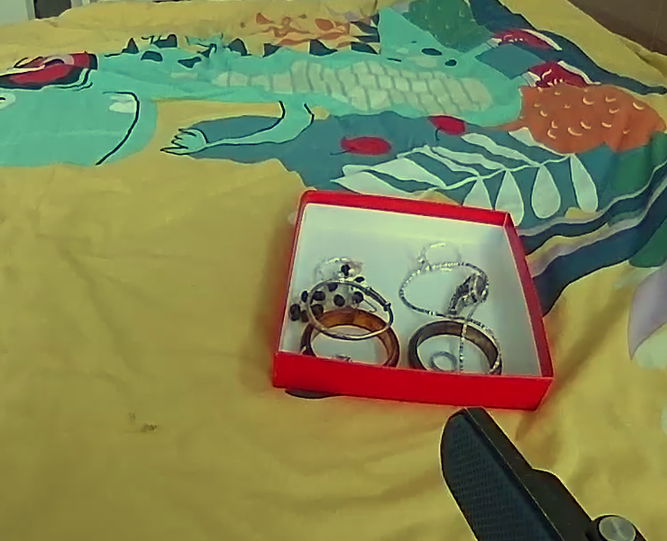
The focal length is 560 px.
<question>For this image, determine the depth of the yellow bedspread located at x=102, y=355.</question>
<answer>Depth: 0.388 m.</answer>
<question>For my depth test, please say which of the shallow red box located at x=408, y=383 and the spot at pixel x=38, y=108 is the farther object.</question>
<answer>That's the spot at pixel x=38, y=108.</answer>
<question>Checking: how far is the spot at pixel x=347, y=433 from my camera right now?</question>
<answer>0.362 m from the camera.</answer>
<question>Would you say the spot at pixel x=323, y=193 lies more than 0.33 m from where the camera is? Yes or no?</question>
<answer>Yes</answer>
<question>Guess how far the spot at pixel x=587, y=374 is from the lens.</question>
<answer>Close to 0.395 m.</answer>
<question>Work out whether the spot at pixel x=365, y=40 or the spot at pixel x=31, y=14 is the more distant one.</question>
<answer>Looks like the spot at pixel x=31, y=14.</answer>
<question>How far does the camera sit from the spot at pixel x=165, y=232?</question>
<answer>Close to 0.516 m.</answer>
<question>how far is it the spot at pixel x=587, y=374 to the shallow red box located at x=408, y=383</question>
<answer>It's about 0.147 m.</answer>
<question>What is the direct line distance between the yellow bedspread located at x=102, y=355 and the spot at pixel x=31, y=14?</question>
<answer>1.872 m or so.</answer>
